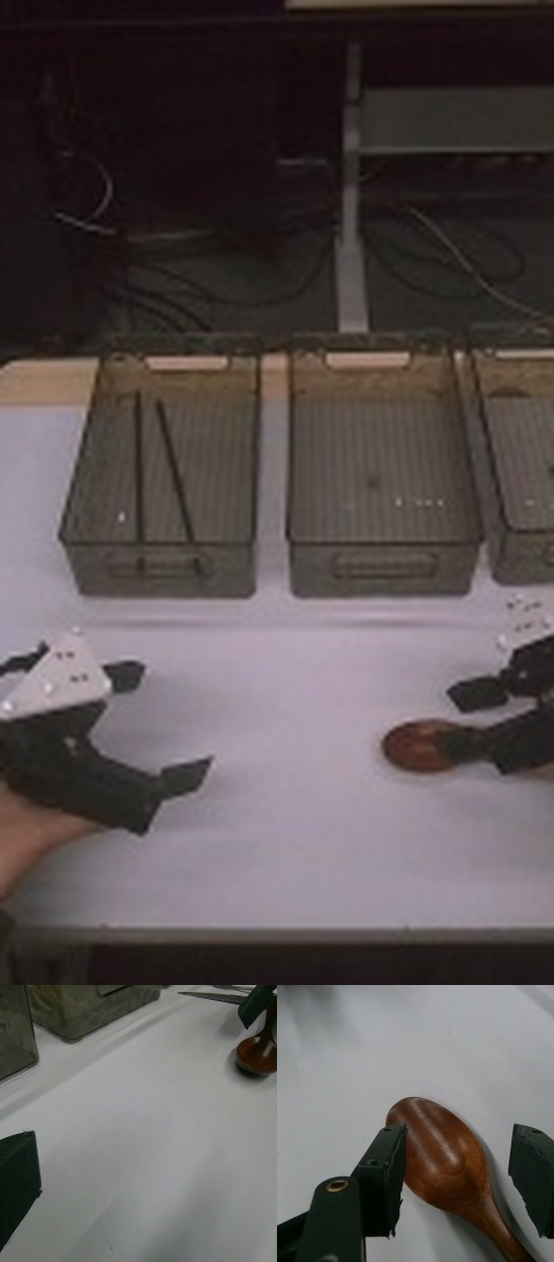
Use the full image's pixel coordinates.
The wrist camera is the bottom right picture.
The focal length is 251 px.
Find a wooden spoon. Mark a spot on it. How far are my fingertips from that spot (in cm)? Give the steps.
Where the fingertips would meet: at (453, 1142), depth: about 11.2 cm
Wooden spoon: at (443, 1158), depth: about 10.3 cm
Ahead = object depth - fingertip depth = 10.3 - 11.2 = -0.9 cm
Right of the fingertips: about -0.5 cm
Down from the fingertips: about 0.6 cm
Total distance = sqrt(ahead^2 + right^2 + down^2) = sqrt((-0.9)^2 + (-0.5)^2 + 0.6^2) = 1.2 cm
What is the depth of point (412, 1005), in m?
0.198
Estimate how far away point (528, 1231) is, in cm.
10.9
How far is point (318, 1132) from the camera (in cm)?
16.3
